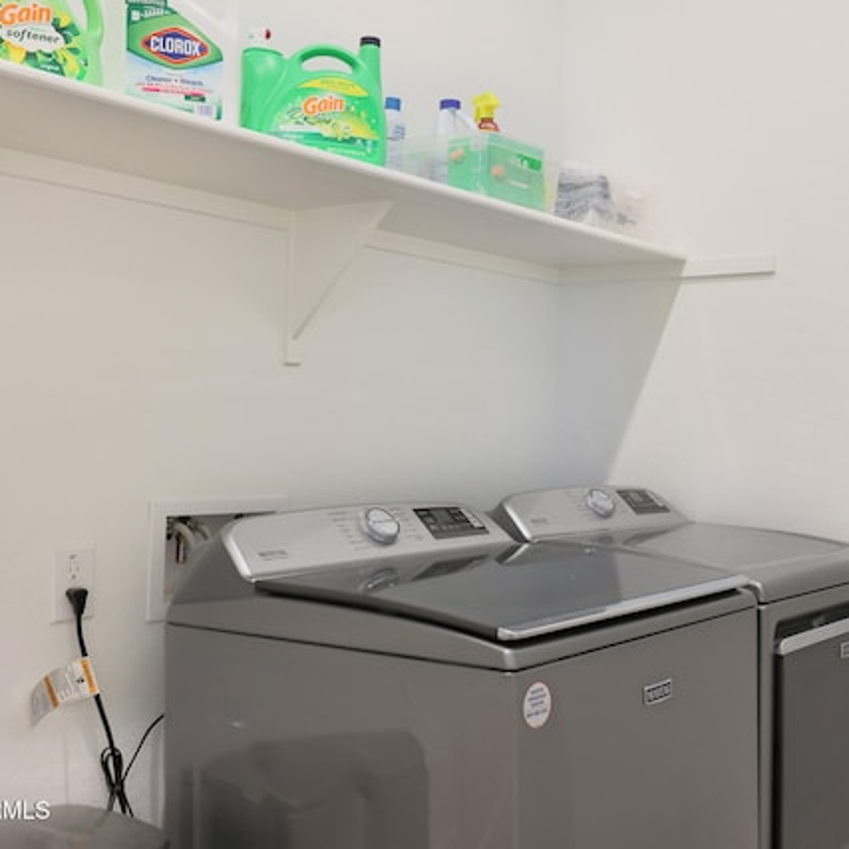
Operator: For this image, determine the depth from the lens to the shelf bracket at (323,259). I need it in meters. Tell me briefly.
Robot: I'd estimate 2.38 meters.
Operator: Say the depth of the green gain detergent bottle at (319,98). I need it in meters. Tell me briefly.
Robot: About 2.13 meters from the camera.
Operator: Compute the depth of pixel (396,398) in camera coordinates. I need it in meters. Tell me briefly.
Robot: The depth is 2.67 meters.
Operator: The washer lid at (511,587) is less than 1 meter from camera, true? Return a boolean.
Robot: false
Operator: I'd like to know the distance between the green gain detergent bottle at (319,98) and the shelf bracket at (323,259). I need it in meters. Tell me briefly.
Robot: Looks like 0.33 meters.
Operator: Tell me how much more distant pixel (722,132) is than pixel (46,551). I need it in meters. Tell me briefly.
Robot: Depth difference is 0.82 meters.
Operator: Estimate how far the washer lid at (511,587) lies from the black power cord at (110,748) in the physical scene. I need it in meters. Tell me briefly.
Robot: Best guess: 0.71 meters.
